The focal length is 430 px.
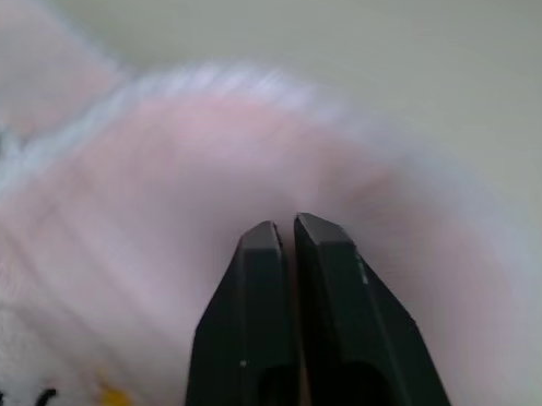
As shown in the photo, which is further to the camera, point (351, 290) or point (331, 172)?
point (331, 172)

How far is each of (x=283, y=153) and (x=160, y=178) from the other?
0.103 feet

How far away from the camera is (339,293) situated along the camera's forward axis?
0.220 feet

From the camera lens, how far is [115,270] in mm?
96

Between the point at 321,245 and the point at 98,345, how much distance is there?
52mm

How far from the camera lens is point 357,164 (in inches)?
4.17

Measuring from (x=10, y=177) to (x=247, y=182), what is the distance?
5.9 cm

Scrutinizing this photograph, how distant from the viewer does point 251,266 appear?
0.235ft

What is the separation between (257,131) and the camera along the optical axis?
11.1 cm

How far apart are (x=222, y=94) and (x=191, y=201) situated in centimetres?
3.0

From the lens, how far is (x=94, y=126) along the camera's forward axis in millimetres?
111

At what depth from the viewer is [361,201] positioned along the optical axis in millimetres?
100

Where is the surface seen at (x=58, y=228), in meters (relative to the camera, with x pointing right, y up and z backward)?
(-0.050, -0.006, -0.097)

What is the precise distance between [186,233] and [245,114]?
0.035 meters

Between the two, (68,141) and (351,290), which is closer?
(351,290)

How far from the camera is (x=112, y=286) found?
9.4 cm

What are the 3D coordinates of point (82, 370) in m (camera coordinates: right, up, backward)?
(-0.039, -0.034, -0.085)

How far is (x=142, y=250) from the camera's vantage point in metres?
0.099

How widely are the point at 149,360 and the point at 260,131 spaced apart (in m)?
0.060

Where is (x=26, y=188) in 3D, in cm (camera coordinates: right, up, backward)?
(-5.9, 0.4, -10.1)
